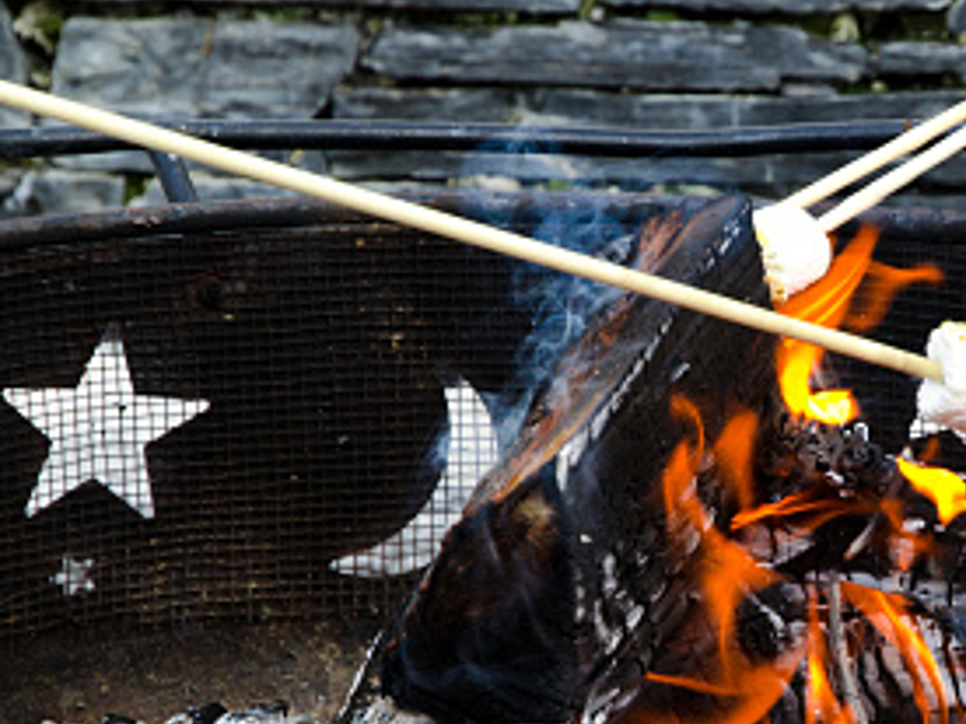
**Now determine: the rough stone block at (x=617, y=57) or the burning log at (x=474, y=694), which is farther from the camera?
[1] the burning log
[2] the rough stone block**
2

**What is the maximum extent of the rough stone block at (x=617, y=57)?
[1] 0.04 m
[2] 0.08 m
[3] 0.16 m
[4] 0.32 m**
4

